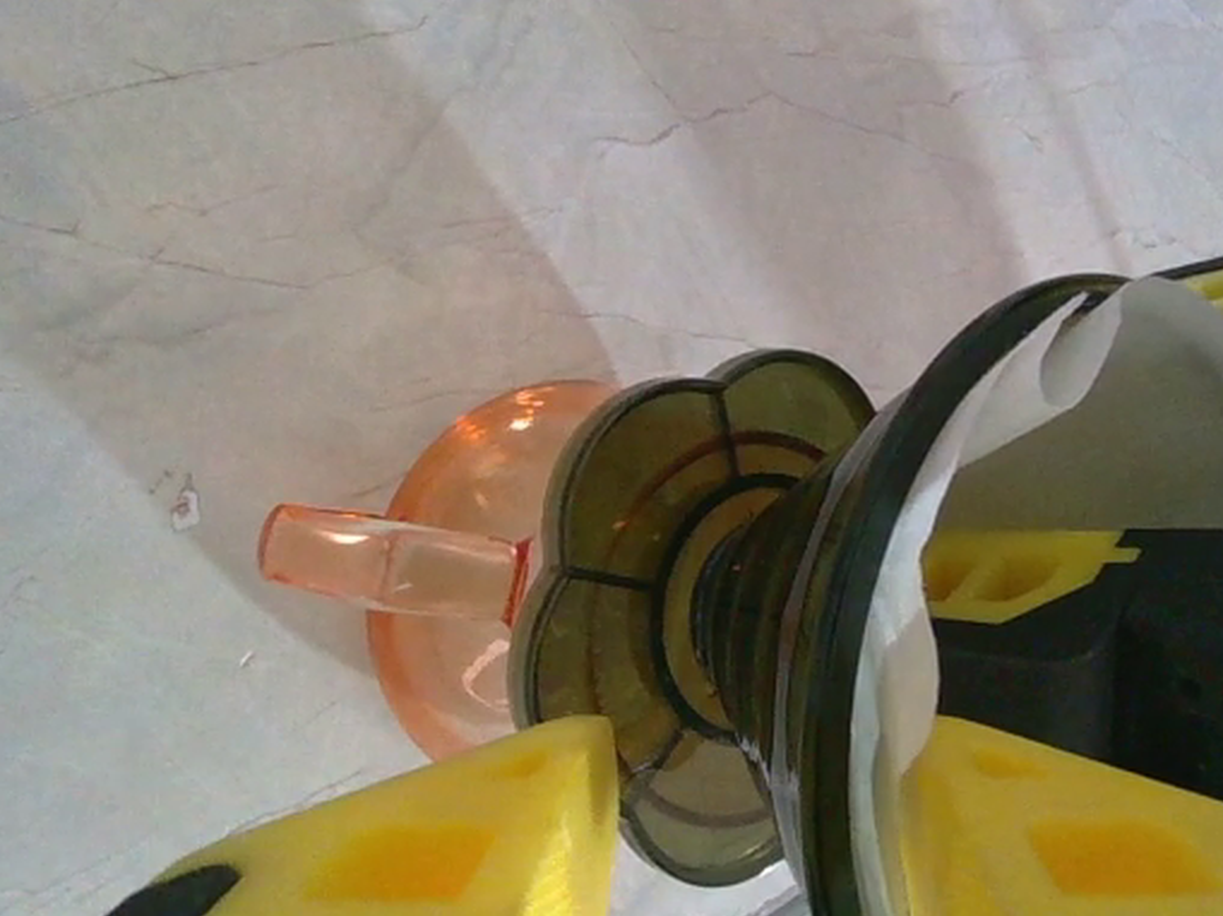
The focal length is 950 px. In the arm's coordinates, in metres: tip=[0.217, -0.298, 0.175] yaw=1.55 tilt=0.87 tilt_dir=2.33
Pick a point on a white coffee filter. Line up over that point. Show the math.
White coffee filter: at (1149, 419)
Where the gripper would land: (757, 766)
Offset right in the picture: about 0.067 m
Offset up in the picture: about 0.037 m
Picture right, in the arm's axes = (cos(yaw), sin(yaw)) = (cos(1.55), sin(1.55)) = (0.021, 1.000)
Picture up, in the arm's axes = (-sin(yaw), cos(yaw)) = (-1.000, 0.021)
Move = offset right * picture right + offset up * picture up = 0.067 * (0.021, 1.000) + 0.037 * (-1.000, 0.021) = (-0.036, 0.068) m
Target = tip + move = (0.217, -0.298) + (-0.036, 0.068) = (0.181, -0.230) m
Length of the move = sqrt((-0.036)^2 + 0.068^2) = 0.077 m
Lined up before moving (within 0.02 m)? 0.077 >= 0.02, so no
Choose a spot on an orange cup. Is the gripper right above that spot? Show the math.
Orange cup: at (440, 635)
Where the gripper would land: (757, 766)
Offset right in the picture: about 0.026 m (measured parallel to the ground, though from here the point appears left of the landing spot)
Offset up in the picture: about -0.003 m
Picture right, in the arm's axes = (cos(yaw), sin(yaw)) = (cos(1.55), sin(1.55)) = (0.021, 1.000)
Picture up, in the arm's axes = (-sin(yaw), cos(yaw)) = (-1.000, 0.021)
Move = offset right * picture right + offset up * picture up = 0.026 * (0.021, 1.000) + (-0.003) * (-1.000, 0.021) = (0.004, 0.026) m
Target = tip + move = (0.217, -0.298) + (0.004, 0.026) = (0.221, -0.272) m
Length of the move = sqrt(0.004^2 + 0.026^2) = 0.026 m
Lined up (within 0.02 m)? 0.026 >= 0.02, so no
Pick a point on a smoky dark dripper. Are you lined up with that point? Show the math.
Smoky dark dripper: at (657, 554)
Where the gripper would land: (757, 766)
Offset right in the picture: about 0.031 m (measured parallel to the ground, though from here the point appears left of the landing spot)
Offset up in the picture: about 0.018 m
Picture right, in the arm's axes = (cos(yaw), sin(yaw)) = (cos(1.55), sin(1.55)) = (0.021, 1.000)
Picture up, in the arm's axes = (-sin(yaw), cos(yaw)) = (-1.000, 0.021)
Move = offset right * picture right + offset up * picture up = 0.031 * (0.021, 1.000) + 0.018 * (-1.000, 0.021) = (-0.017, 0.031) m
Target = tip + move = (0.217, -0.298) + (-0.017, 0.031) = (0.200, -0.267) m
Length of the move = sqrt((-0.017)^2 + 0.031^2) = 0.035 m
Lined up (within 0.02 m)? 0.035 >= 0.02, so no
